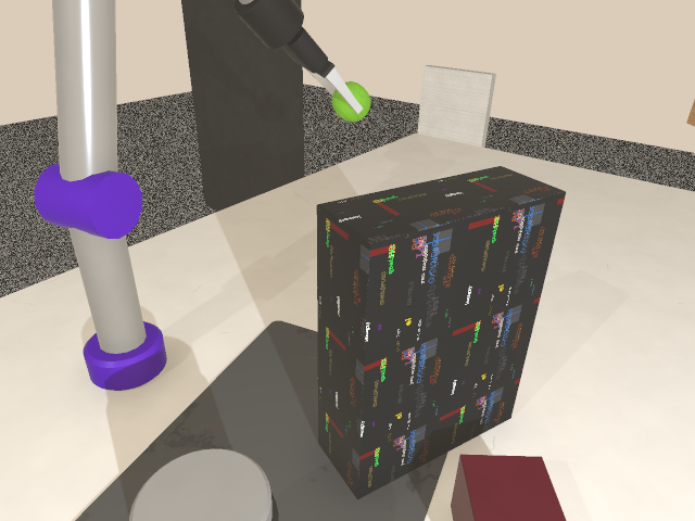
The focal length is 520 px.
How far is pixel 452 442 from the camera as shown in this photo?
1.392 ft

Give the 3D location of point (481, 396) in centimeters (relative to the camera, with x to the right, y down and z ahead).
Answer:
(10.8, 11.0, 41.7)

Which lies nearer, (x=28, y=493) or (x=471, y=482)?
(x=471, y=482)

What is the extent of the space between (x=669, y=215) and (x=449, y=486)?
71.1 cm

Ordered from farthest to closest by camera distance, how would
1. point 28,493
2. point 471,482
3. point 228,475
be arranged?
point 28,493 → point 471,482 → point 228,475

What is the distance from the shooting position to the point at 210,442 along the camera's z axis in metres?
0.43

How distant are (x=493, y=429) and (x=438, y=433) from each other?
0.246 feet

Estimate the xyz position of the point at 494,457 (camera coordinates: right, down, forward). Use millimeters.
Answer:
(101, 136, 357)

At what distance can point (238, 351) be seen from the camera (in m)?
0.54

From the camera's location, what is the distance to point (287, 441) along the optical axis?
43.4 centimetres

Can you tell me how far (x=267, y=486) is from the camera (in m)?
0.27

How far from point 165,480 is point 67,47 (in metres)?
0.31

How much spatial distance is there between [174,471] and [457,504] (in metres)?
0.20

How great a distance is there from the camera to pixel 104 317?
1.500 ft

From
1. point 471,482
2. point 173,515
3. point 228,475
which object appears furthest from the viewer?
point 471,482

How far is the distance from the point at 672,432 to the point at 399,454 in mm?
256

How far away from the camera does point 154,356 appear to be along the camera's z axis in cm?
48.8

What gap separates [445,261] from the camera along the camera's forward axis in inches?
12.64

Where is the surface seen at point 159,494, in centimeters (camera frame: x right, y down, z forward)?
(-9.6, 11.9, 26.4)

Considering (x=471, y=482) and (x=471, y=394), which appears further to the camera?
(x=471, y=394)

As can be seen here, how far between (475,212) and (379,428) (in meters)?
0.16

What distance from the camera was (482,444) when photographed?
0.44 metres
